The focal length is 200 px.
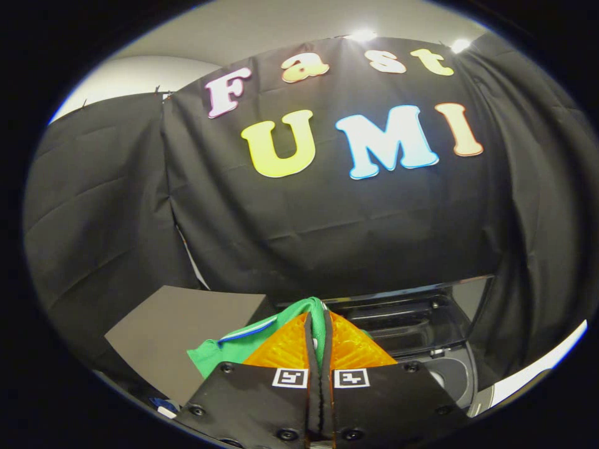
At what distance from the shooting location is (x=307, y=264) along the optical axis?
92.6 centimetres

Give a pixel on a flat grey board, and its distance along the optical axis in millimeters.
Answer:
(180,330), 278 millimeters

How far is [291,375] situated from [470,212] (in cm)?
97.2

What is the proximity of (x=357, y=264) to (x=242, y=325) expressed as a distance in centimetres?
67.0

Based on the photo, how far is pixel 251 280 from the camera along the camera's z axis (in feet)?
3.350

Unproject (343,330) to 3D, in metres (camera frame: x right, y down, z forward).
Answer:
(0.024, 0.070, 0.102)

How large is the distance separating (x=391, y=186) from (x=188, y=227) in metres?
0.971

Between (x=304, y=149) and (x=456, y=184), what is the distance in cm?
66.8

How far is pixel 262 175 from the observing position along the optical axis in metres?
0.884

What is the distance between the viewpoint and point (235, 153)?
2.870 feet

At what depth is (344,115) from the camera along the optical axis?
719 millimetres

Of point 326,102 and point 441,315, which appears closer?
point 441,315

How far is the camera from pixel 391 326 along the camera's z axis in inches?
10.34

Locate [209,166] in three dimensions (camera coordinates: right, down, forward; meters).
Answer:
(-0.444, -0.327, 0.898)

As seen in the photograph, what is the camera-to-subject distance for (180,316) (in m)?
0.326

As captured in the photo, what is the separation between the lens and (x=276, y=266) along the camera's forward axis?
3.224ft

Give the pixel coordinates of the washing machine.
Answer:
[448, 368]

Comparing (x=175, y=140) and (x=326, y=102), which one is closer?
(x=326, y=102)

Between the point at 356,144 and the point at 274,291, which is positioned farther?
the point at 274,291
